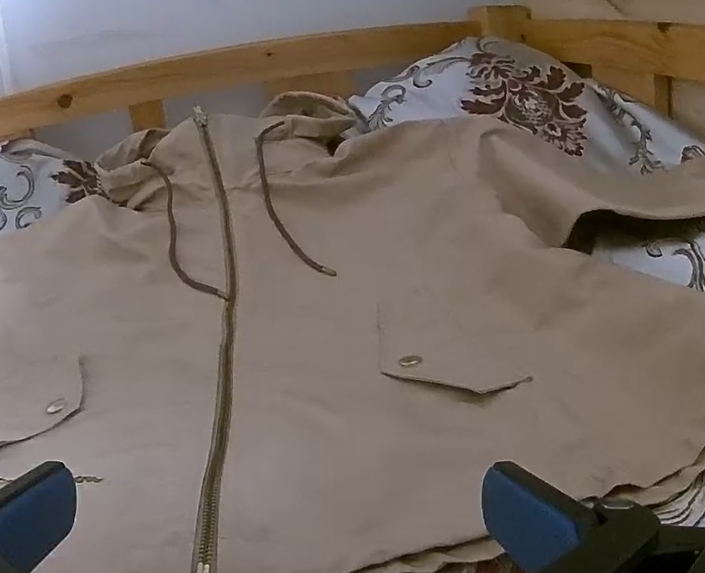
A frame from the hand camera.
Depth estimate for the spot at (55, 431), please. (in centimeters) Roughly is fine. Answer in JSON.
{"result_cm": 34}
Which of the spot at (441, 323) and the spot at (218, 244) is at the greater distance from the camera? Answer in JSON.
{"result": "spot at (218, 244)"}
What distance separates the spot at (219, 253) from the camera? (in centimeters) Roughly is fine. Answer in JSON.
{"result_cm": 54}
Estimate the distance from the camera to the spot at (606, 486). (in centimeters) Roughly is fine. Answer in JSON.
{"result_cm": 27}
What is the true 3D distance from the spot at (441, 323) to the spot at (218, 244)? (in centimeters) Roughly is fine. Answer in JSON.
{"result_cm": 23}
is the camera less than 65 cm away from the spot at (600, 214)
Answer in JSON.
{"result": true}
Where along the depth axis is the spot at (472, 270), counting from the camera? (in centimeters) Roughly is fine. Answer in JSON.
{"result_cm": 49}
